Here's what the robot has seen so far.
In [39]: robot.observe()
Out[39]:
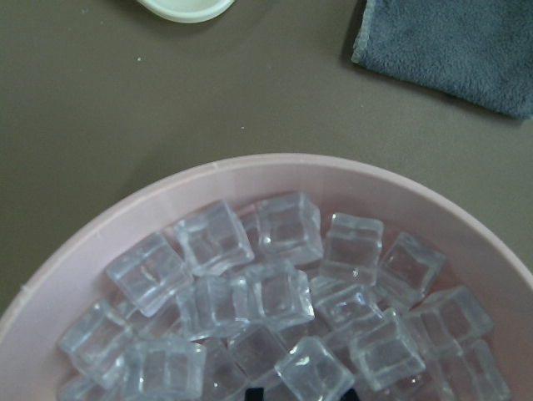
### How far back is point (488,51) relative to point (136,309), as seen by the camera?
89 mm.

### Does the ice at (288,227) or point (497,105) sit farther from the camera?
Point (497,105).

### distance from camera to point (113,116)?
227 mm.

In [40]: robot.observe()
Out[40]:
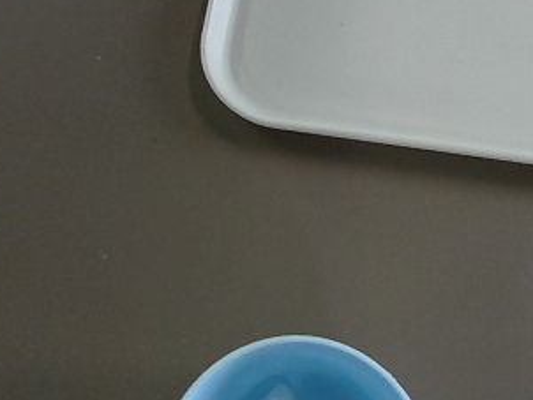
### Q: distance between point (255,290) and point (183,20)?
118 mm.

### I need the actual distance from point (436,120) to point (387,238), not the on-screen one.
53 mm.

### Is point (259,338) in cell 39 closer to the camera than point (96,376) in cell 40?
Yes.

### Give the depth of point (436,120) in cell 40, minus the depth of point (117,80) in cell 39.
98 mm.

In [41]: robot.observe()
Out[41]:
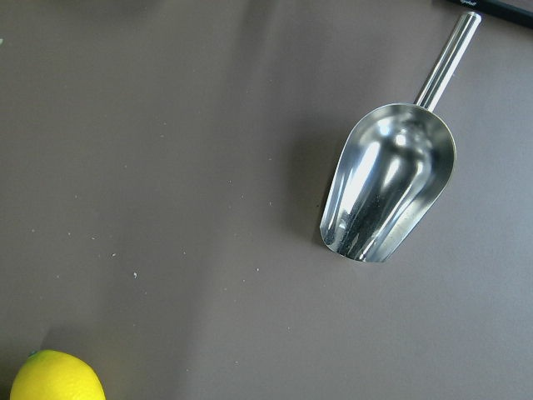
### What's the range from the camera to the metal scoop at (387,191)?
351 mm.

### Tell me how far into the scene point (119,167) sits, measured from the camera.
362 mm.

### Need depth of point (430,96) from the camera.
332 mm.

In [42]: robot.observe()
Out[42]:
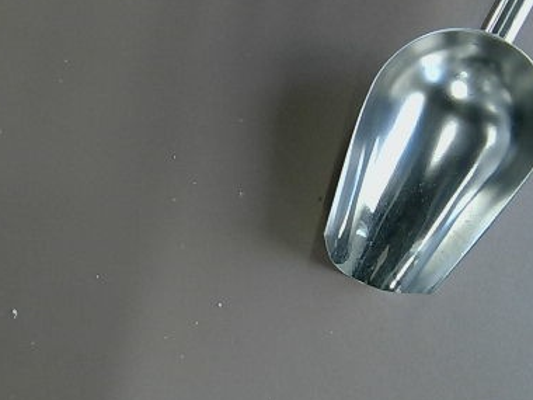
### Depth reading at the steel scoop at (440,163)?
359 mm.

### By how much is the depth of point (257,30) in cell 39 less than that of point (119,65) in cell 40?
100 mm.

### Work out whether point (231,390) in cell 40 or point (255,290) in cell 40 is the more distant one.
Point (255,290) in cell 40.

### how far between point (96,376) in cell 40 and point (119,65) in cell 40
125 mm.

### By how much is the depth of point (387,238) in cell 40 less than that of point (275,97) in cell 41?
53 mm.

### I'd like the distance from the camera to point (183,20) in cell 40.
345 mm.

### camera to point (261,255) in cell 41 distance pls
364 mm.

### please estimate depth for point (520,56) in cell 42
333 mm.

